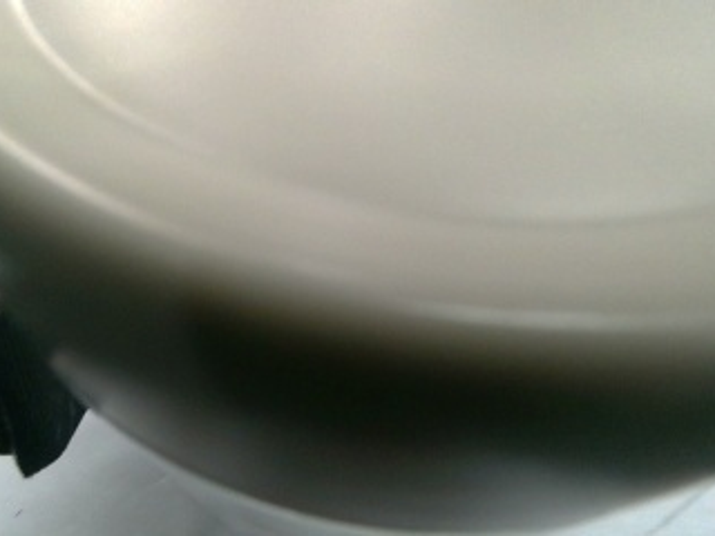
[INFO] the point at column 94, row 487 z distance from camera: 109 millimetres
[INFO] measured depth of the point at column 182, row 483: 96 millimetres
[INFO] camera-to-point at column 14, row 508 distance: 104 millimetres
[INFO] the point at column 124, row 512 camera range: 108 millimetres
[INFO] the point at column 5, row 505 observed depth: 103 millimetres
